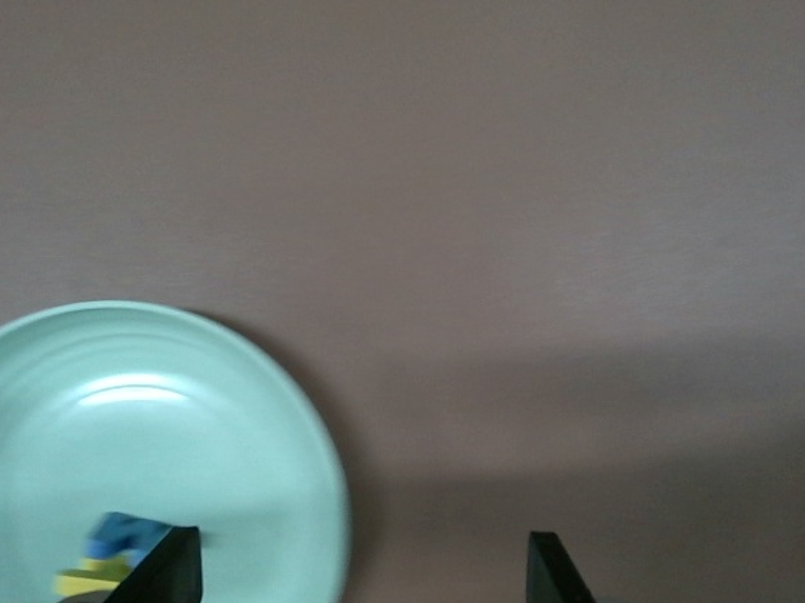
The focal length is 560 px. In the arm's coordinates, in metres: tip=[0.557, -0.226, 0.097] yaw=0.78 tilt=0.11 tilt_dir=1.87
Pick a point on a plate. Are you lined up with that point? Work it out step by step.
Plate: pixel (86, 410)
Spot straight below the gripper: (369, 479)
Error right in the picture: about -0.132 m
Error up in the picture: about 0.037 m
Picture right, in the arm's axes = (cos(yaw), sin(yaw)) = (cos(0.78), sin(0.78)) = (0.711, 0.703)
Picture up, in the arm's axes = (-sin(yaw), cos(yaw)) = (-0.703, 0.711)
Move = error right * picture right + error up * picture up = -0.132 * (0.711, 0.703) + 0.037 * (-0.703, 0.711) = (-0.120, -0.066) m
Target = tip + move = (0.557, -0.226) + (-0.120, -0.066) = (0.437, -0.292) m
Length of the move = sqrt((-0.120)^2 + (-0.066)^2) = 0.137 m
Lined up (within 0.02 m)? 0.137 >= 0.02, so no
